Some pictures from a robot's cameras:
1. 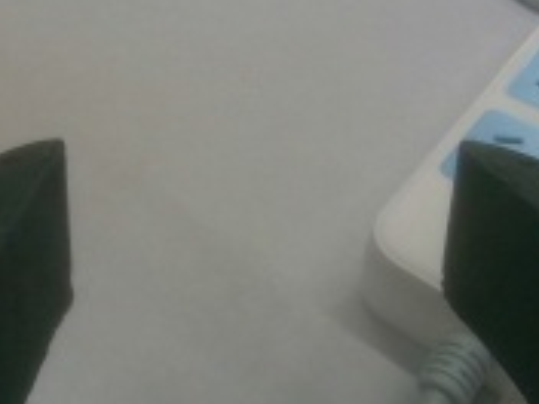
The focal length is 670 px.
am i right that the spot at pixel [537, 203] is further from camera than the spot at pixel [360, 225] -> no
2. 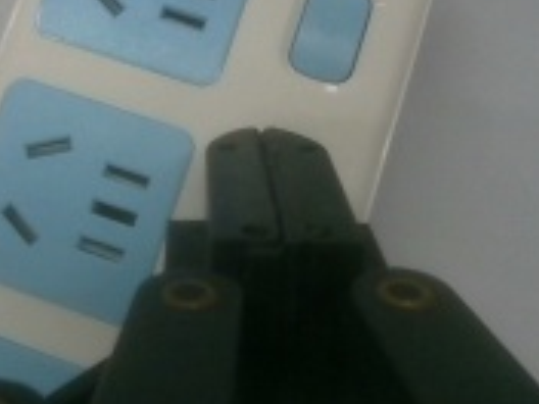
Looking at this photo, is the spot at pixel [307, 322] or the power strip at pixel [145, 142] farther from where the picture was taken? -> the power strip at pixel [145, 142]
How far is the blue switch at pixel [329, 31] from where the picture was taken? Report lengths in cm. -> roughly 11 cm
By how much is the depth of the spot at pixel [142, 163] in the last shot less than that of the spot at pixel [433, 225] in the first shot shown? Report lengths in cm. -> 7 cm
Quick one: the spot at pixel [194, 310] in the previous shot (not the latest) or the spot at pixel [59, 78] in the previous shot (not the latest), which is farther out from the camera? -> the spot at pixel [59, 78] in the previous shot (not the latest)
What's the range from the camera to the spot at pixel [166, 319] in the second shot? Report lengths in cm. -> roughly 7 cm
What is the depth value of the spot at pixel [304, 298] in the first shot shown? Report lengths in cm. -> roughly 20 cm
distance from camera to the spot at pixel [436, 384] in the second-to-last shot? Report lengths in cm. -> roughly 17 cm
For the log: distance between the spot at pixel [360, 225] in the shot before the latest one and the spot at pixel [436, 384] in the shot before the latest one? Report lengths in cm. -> roughly 6 cm
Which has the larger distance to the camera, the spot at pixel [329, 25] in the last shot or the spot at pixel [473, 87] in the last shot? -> the spot at pixel [473, 87] in the last shot
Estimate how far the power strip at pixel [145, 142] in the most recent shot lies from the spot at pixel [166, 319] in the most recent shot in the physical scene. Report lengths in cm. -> roughly 5 cm
